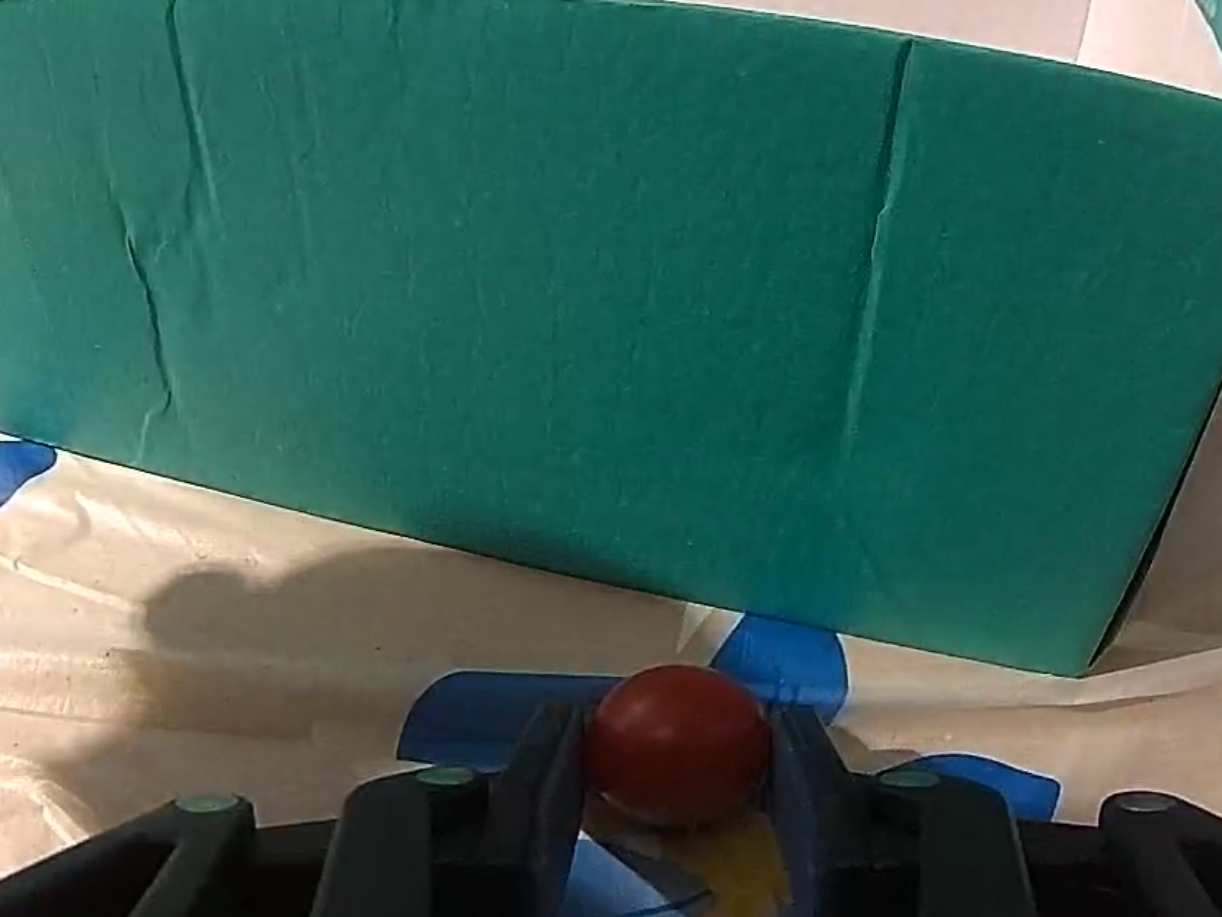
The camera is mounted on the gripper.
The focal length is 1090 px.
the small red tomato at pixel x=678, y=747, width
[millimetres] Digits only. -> 22
